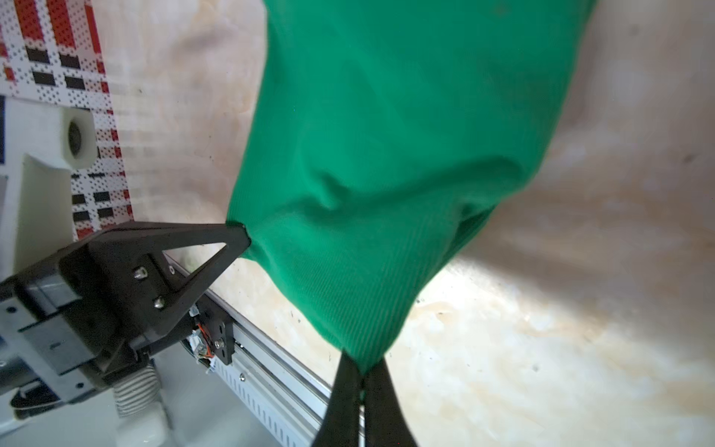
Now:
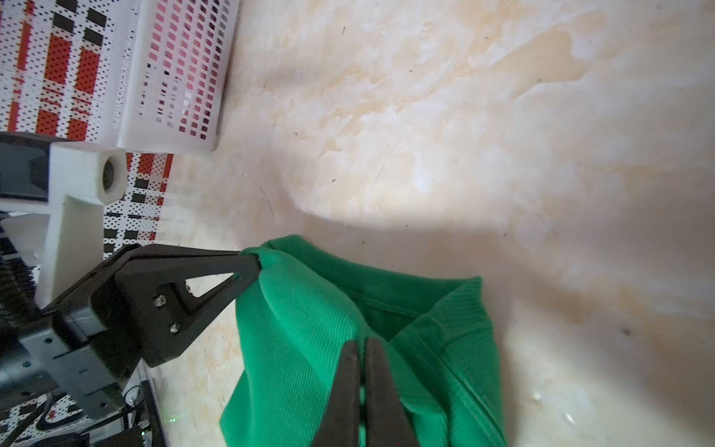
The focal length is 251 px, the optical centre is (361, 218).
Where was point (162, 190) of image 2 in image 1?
[101, 70]
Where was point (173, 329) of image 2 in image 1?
moved
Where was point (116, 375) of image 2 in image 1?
moved
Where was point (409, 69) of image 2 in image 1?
out of view
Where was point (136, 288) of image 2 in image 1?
moved
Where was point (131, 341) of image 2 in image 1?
moved
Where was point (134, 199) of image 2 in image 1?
[69, 84]
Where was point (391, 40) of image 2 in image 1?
out of view
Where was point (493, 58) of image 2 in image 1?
out of view
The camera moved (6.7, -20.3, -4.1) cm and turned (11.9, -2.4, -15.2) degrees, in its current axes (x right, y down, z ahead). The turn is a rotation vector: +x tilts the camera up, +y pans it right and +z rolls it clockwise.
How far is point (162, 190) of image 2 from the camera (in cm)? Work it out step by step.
Same point in image 1: (101, 70)
Lens distortion: small, but non-square pixels can throw off triangulation
Depth ≈ 56.5 cm
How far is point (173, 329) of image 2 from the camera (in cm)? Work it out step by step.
Same point in image 1: it moved, so can't triangulate
Depth ≈ 17.2 cm
